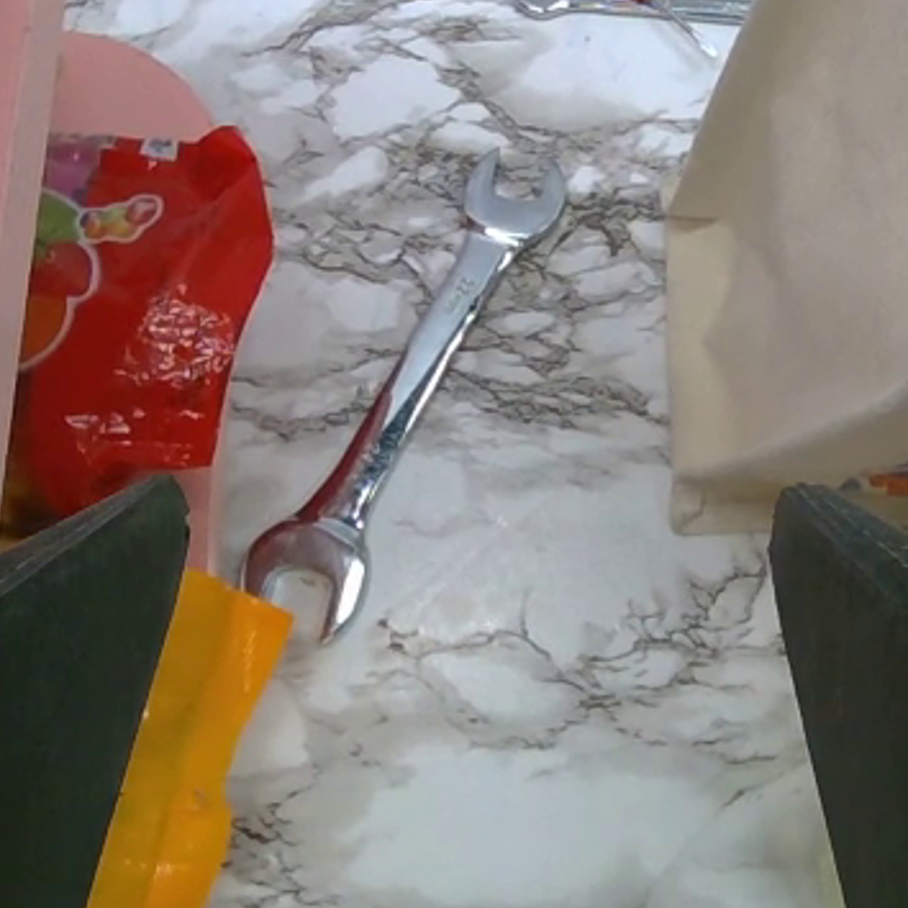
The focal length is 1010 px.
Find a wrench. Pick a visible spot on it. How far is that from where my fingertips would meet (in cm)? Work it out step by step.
Where the fingertips would meet: pixel (481, 511), depth ≈ 14.9 cm
Wrench: pixel (316, 539), depth ≈ 38.4 cm
Ahead = object depth - fingertip depth = 38.4 - 14.9 = 23.5 cm
Right of the fingertips ≈ -7.3 cm
Down from the fingertips ≈ 4.1 cm
Distance = √(ahead² + right² + down²) = √(23.5² + (-7.3)² + 4.1²) = 24.9 cm
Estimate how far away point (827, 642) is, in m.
0.134
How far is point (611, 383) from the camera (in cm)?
41.0
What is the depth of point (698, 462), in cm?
37.3
